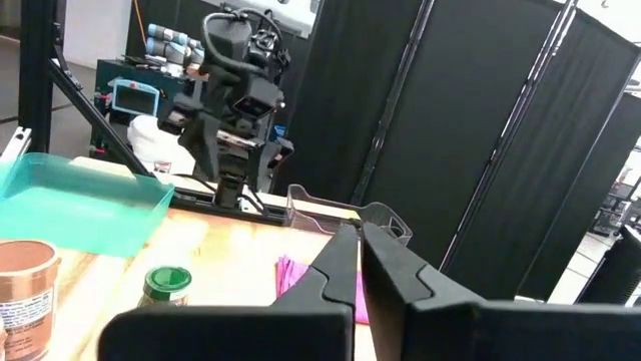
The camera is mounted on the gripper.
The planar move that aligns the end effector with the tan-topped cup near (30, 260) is 28.2 centimetres to the left and 11.6 centimetres down.
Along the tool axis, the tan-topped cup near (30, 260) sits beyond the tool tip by 15.8 centimetres.
